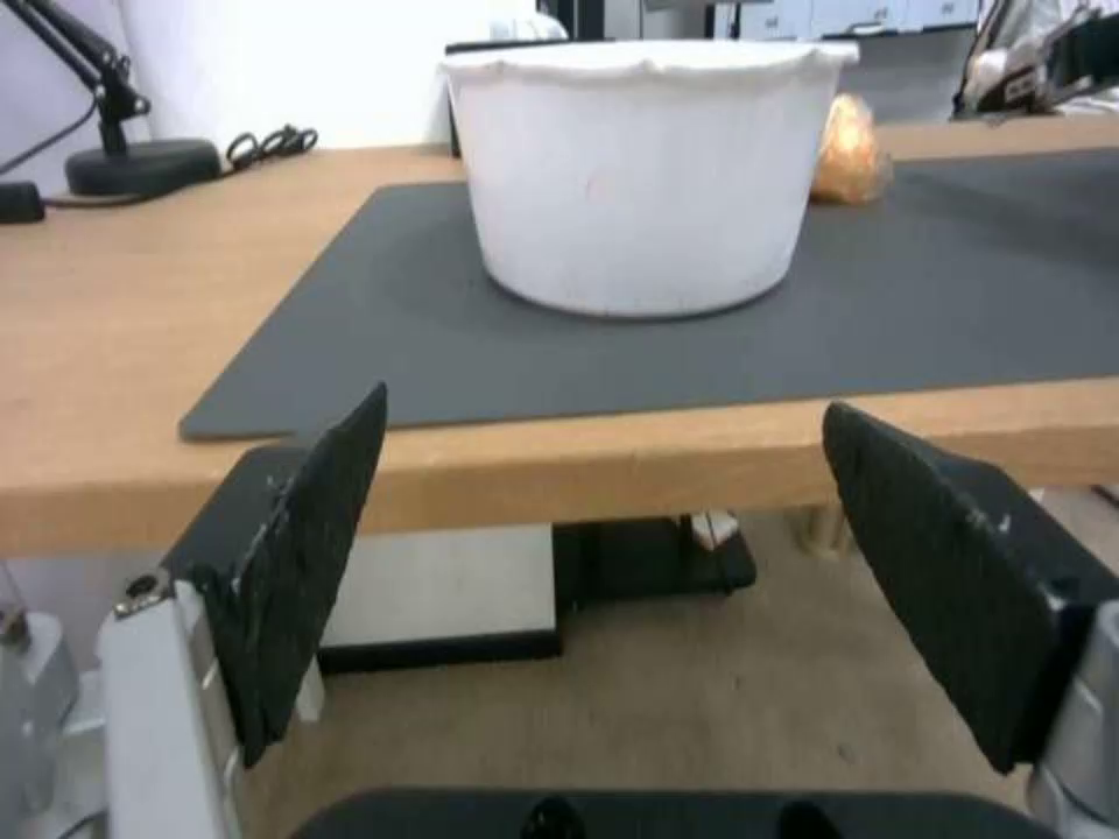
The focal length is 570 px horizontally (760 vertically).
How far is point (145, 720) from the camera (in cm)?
6.2
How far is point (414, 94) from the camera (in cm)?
79.5
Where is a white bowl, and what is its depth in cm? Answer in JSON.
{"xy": [639, 170], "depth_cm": 26.7}
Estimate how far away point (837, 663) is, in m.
1.137
